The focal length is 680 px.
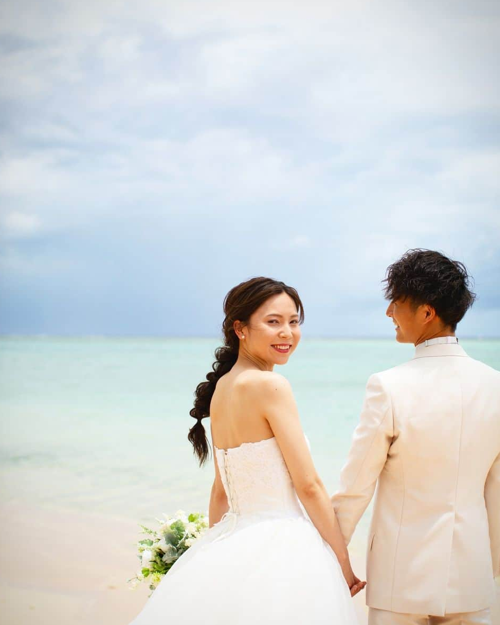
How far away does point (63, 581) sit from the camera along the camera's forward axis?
18.1 feet

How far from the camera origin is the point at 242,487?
7.81 feet

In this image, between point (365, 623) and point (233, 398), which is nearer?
point (233, 398)

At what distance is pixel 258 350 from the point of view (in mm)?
2527

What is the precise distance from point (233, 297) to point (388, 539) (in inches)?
40.5

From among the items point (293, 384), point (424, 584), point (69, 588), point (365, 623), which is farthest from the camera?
point (293, 384)

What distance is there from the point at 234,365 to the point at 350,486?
654 mm

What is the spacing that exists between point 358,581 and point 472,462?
2.03 feet

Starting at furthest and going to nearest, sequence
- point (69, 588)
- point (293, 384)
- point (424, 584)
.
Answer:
1. point (293, 384)
2. point (69, 588)
3. point (424, 584)

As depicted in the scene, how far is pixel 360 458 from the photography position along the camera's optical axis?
217 centimetres

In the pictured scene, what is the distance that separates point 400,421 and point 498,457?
1.28ft

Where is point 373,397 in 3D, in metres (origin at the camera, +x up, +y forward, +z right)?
(-0.27, 2.16, 0.40)

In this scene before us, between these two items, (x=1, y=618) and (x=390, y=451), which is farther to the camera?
(x=1, y=618)

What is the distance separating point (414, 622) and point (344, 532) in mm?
353

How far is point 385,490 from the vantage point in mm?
2227

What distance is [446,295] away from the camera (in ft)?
7.20

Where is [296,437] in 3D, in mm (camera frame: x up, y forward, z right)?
(-429, 2308, 159)

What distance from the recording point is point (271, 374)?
2423mm

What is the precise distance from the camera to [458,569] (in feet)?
6.99

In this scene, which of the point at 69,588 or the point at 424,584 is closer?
the point at 424,584

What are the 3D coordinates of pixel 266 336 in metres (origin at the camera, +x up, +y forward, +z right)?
(-0.09, 2.51, 0.06)

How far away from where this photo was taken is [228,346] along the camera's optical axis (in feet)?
8.89

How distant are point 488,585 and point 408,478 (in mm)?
437
